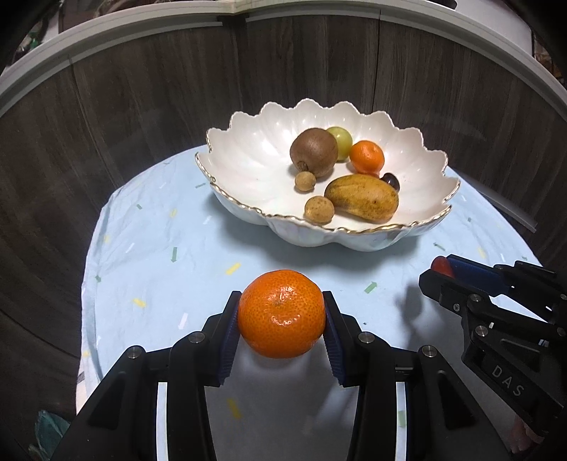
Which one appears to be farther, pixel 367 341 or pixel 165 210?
pixel 165 210

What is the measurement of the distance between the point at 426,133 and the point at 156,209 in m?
0.550

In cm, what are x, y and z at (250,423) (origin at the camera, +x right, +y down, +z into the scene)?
(-2.1, 11.9, 10.5)

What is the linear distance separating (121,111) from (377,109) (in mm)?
550

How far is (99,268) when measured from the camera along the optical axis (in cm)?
17.8

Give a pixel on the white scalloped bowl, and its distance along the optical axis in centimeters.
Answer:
(247,156), 26.9 centimeters

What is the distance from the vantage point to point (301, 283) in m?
0.103

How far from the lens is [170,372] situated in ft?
0.182

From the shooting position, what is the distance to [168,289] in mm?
171

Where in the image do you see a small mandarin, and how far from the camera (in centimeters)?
(366, 156), 24.1 centimeters

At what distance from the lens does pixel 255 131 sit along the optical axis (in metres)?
0.279

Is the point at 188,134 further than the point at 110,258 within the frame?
Yes

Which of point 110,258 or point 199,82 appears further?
point 199,82

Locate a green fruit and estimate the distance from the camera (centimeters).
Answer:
(340, 141), 25.9 centimeters

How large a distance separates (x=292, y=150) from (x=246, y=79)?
1.522 feet

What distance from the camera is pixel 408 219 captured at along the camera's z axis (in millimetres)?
195

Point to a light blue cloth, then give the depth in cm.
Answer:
(159,248), 20.0 cm

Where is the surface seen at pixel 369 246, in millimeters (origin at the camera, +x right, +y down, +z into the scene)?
(64, 3, 151)

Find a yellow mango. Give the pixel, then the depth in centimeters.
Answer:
[361,201], 19.3 centimeters

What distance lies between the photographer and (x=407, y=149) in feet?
0.818

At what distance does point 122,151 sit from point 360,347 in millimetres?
488

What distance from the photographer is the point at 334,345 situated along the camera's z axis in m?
0.083

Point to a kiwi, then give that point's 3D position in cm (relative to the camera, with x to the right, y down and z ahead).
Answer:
[314,152], at (3.6, -9.8, 22.4)
